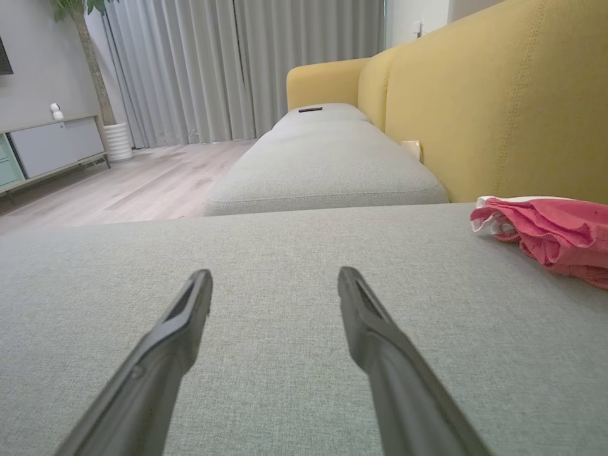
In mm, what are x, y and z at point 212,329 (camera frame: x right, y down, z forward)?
(-75, 83, 244)

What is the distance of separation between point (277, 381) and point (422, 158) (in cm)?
91.1

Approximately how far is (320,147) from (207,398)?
842mm

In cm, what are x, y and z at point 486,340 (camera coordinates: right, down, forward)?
(13.1, 8.1, 23.0)

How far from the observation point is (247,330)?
0.797 feet

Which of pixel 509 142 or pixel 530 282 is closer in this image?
pixel 530 282

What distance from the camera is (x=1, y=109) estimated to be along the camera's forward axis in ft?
7.226

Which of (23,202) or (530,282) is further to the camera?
(23,202)

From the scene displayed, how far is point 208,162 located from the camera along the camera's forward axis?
2777mm

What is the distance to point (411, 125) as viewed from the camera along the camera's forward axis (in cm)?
111.0

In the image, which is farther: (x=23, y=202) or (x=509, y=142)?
(x=23, y=202)

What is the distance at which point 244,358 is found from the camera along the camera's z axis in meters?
0.219

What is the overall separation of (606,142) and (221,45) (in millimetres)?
3772

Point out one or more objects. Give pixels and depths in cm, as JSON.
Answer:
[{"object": "plant trunk", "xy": [89, 56], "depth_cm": 294.3}]

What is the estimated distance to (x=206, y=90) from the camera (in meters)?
3.691

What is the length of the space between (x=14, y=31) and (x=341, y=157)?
321.1 centimetres

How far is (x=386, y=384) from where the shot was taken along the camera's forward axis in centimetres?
7.1

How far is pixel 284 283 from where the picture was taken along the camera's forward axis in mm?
295
